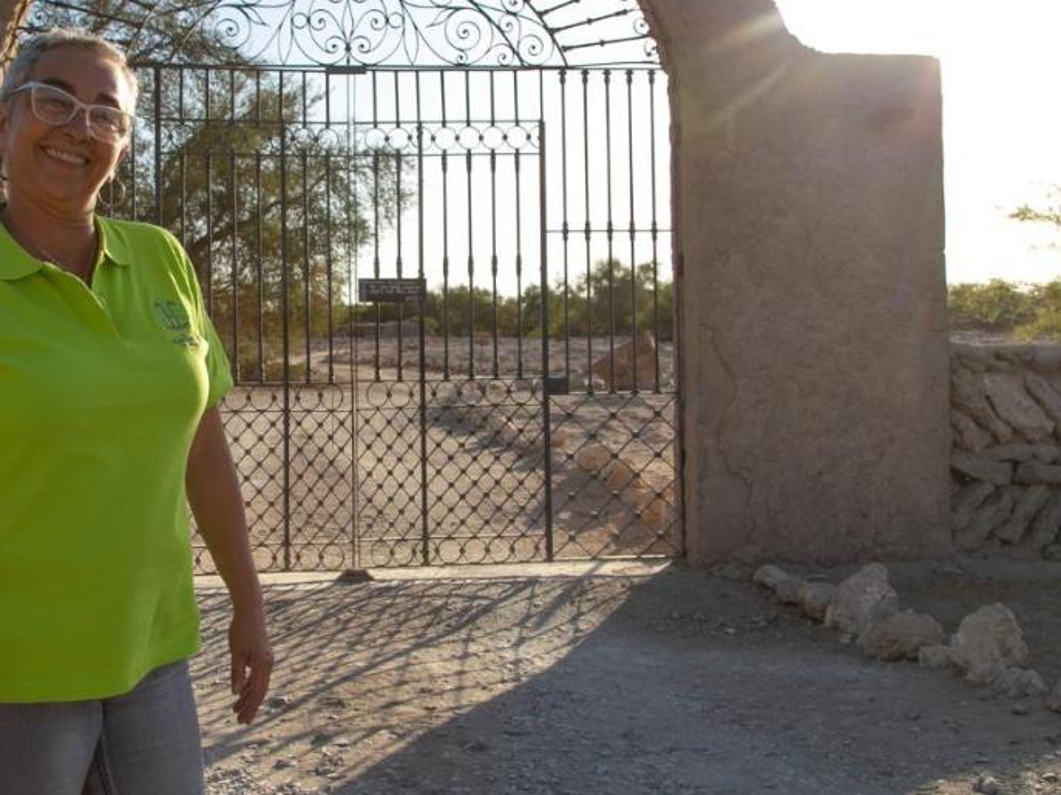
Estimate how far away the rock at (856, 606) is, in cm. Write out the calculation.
Endpoints: (825, 626), (889, 572)
Actual size ≈ 35.9 cm
Apparent size = √((889 − 825)² + (626 − 572)²) = 84 px
Focal length ≈ 1230 px
Distance = focal length × actual size / apparent size = 1230 × 35.9 / 84 = 525.7 cm
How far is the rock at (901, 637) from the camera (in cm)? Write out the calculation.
Endpoints: (858, 639), (945, 638)
Actual size ≈ 35.0 cm
Apparent size = √((945 − 858)² + (639 − 638)²) = 87 px
Distance = focal length × actual size / apparent size = 1230 × 35.0 / 87 = 494.8 cm
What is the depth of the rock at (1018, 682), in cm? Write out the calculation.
Endpoints: (982, 680), (1045, 683)
Actual size ≈ 22.7 cm
Apparent size = √((1045 − 982)² + (683 − 680)²) = 63 px
Distance = focal length × actual size / apparent size = 1230 × 22.7 / 63 = 443.2 cm
